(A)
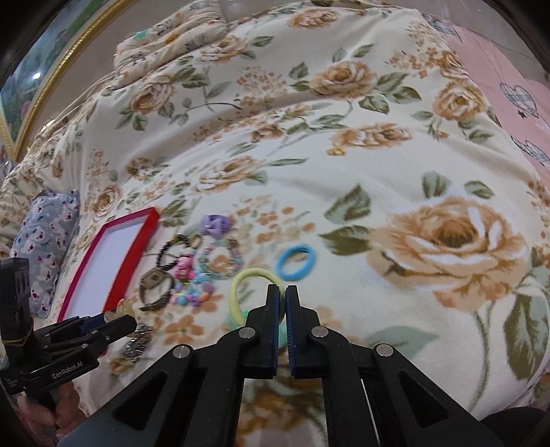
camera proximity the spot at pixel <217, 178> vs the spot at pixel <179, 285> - the spot at pixel <179, 285>
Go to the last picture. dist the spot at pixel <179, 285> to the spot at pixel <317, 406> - 19.8 centimeters
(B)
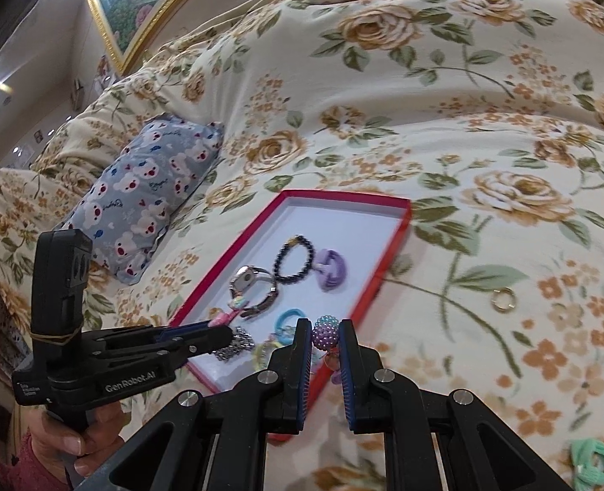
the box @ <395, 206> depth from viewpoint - 30.4 centimeters
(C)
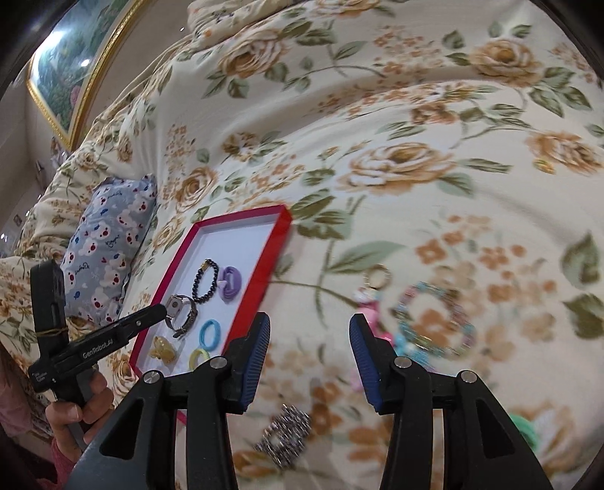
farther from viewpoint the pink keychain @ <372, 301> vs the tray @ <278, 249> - the tray
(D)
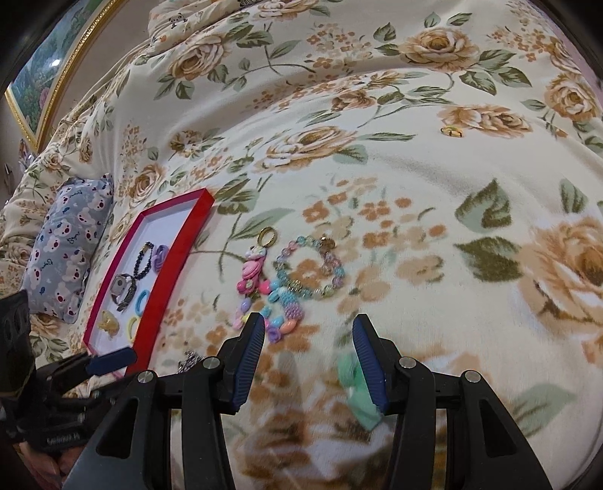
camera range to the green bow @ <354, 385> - 10.4 centimeters
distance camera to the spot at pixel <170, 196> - 45.9 centimeters
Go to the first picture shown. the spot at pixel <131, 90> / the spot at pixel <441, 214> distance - 83.3 centimeters
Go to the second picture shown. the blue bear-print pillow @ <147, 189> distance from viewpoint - 59.5 centimeters
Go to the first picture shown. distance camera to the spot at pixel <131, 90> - 43.7 centimeters
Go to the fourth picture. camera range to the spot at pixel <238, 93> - 43.1 centimeters
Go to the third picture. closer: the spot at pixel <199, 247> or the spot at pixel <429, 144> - the spot at pixel <429, 144>
